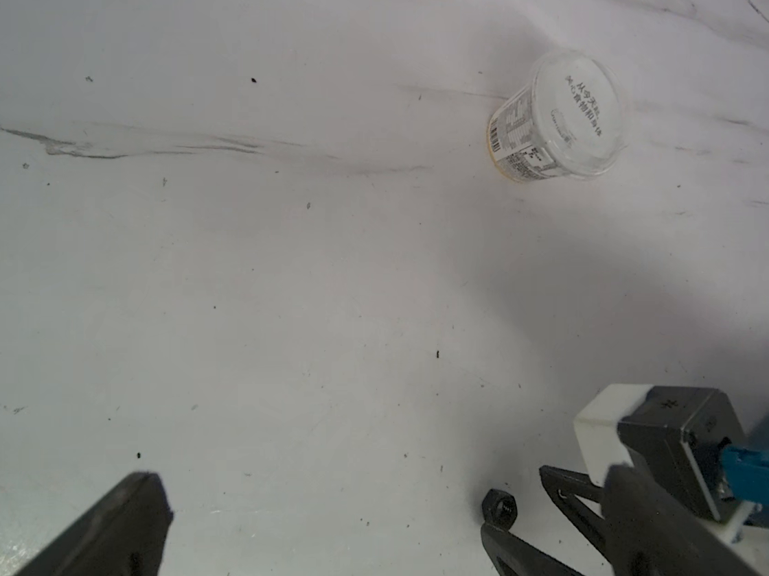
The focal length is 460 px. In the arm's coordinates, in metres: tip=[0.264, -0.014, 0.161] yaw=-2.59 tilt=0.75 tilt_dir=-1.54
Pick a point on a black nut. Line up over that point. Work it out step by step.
Black nut: at (500, 505)
Where the gripper would land: (243, 385)
Offset right in the image ≈ 0.147 m
Offset up in the image ≈ -0.070 m
Image right, in the arm's axes = (cos(yaw), sin(yaw)) = (cos(-2.59), sin(-2.59)) = (-0.852, -0.524)
Image up, in the arm's axes = (-sin(yaw), cos(yaw)) = (0.524, -0.852)
Move = offset right × image right + offset up × image up = 0.147 × (-0.852, -0.524) + (-0.070) × (0.524, -0.852) = (-0.162, -0.017) m
New position = tip + move = (0.264, -0.014) + (-0.162, -0.017) = (0.102, -0.031) m
Distance to move = √((-0.162)² + (-0.017)²) = 0.163 m
Lined up before moving (within 0.02 m)? 0.163 ≥ 0.02, so no
